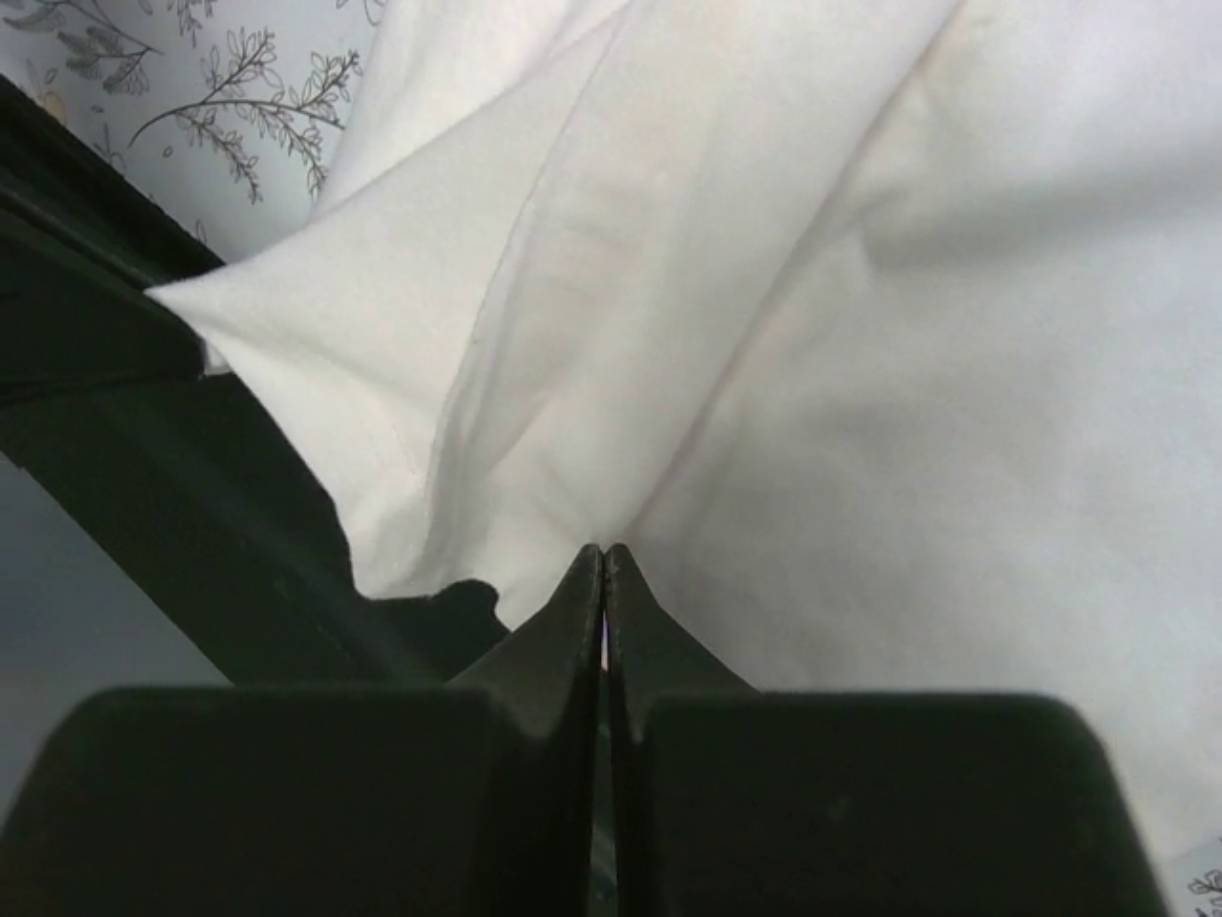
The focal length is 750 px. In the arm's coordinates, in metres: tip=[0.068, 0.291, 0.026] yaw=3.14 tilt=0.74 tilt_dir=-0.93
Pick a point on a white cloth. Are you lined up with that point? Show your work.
White cloth: at (808, 300)
Spot straight below the gripper: (634, 541)
Gap right in the image ≈ 0.035 m
Gap up in the image ≈ 0.051 m
Image right, in the arm's axes = (cos(yaw), sin(yaw)) = (cos(3.14), sin(3.14)) = (-1.000, 0.002)
Image up, in the arm's axes = (-sin(yaw), cos(yaw)) = (-0.002, -1.000)
Move = gap right * image right + gap up * image up = 0.035 * (-1.000, 0.002) + 0.051 * (-0.002, -1.000) = (-0.035, -0.051) m
New position = tip + move = (0.068, 0.291) + (-0.035, -0.051) = (0.033, 0.240) m
Distance to move = sqrt((-0.035)^2 + (-0.051)^2) = 0.062 m
Lined up (within 0.02 m)? 0.062 >= 0.02, so no
